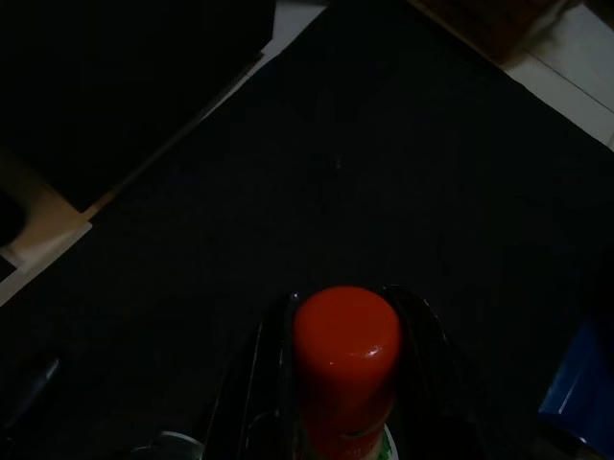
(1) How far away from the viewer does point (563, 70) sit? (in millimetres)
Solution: around 586 millimeters
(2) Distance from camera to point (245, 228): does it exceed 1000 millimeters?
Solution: no
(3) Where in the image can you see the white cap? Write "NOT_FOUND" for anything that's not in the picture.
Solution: NOT_FOUND
